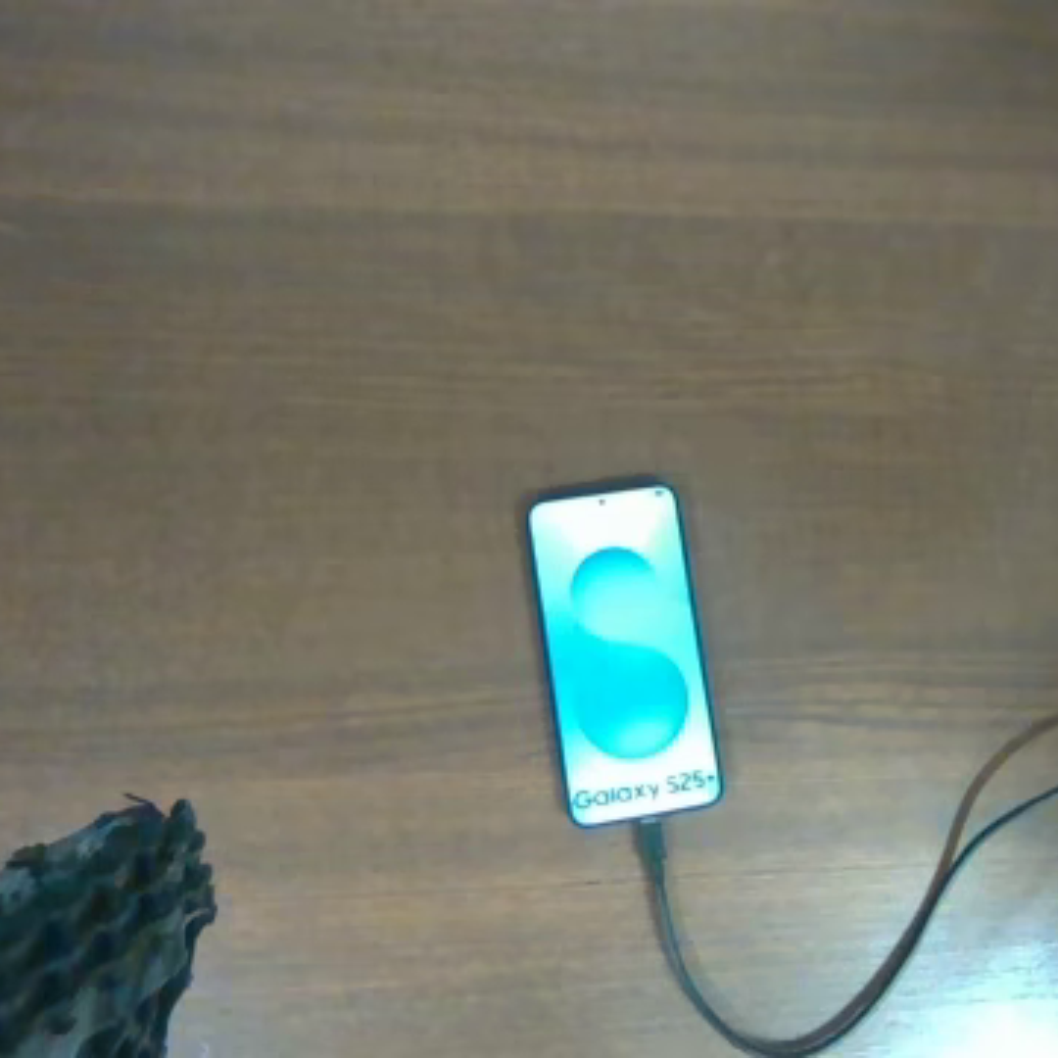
Q: How wide does the phone measure?
Options: 2.9 inches | 0.8 inches | 1.5 inches | 0.4 inches
A: 2.9 inches
Q: I'm curious how long the phone is.
Options: 17.3 inches | 8.8 inches | 6.3 inches | 12.3 inches
A: 6.3 inches
Q: Range to the phone?
Options: 18.1 inches | 34.8 inches | 66.9 inches
A: 18.1 inches
